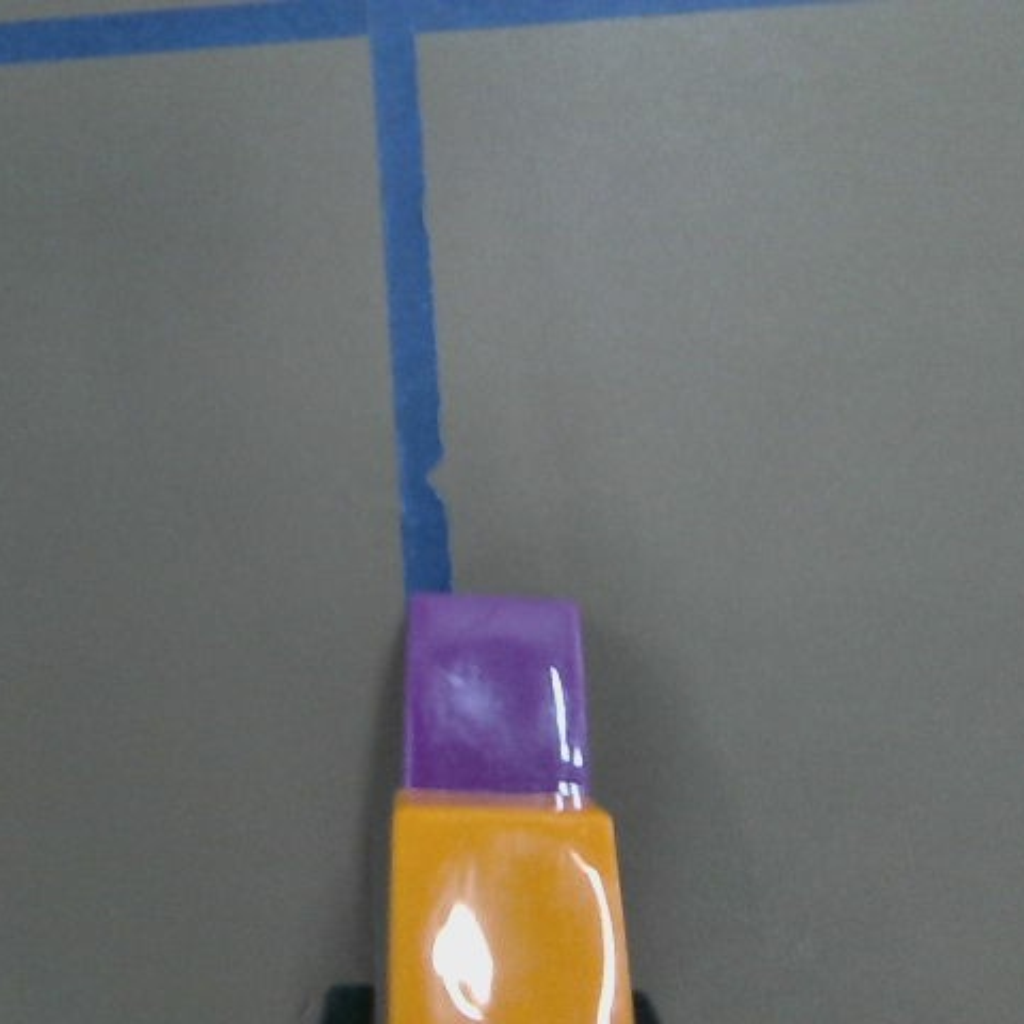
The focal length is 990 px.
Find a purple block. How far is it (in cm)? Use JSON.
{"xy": [496, 662], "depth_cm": 17.7}
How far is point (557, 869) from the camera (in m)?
0.149
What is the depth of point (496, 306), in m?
0.207
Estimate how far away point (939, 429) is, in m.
0.202
